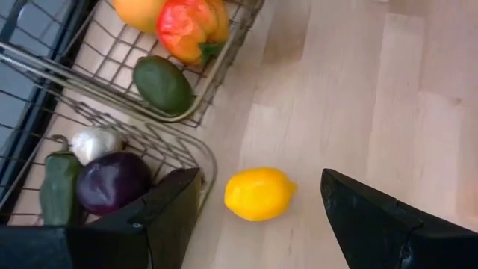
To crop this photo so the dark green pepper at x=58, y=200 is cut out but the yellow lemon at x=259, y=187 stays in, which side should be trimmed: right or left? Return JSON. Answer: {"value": "left"}
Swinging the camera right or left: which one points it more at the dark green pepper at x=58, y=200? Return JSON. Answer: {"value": "left"}
